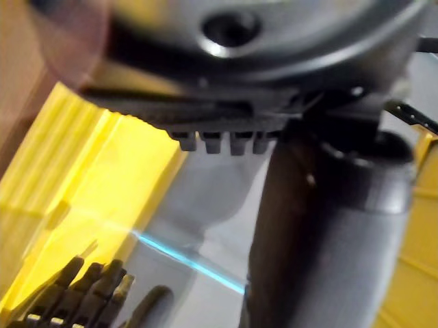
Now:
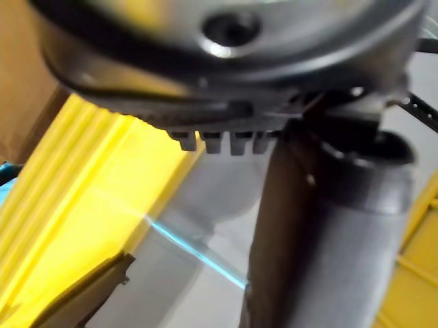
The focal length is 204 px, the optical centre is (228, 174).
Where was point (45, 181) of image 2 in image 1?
[12, 215]
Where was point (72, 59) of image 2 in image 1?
on the gripper
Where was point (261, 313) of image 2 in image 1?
on the gripper
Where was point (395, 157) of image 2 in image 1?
on the gripper
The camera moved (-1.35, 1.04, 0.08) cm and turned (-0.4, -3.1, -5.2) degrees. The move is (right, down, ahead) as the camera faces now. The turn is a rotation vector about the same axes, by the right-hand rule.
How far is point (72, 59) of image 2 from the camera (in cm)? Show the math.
In image 1: it moves with the camera, so can't triangulate
Estimated depth ≈ 4.5 cm
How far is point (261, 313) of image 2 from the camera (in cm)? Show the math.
In image 1: it moves with the camera, so can't triangulate
Estimated depth ≈ 7.3 cm
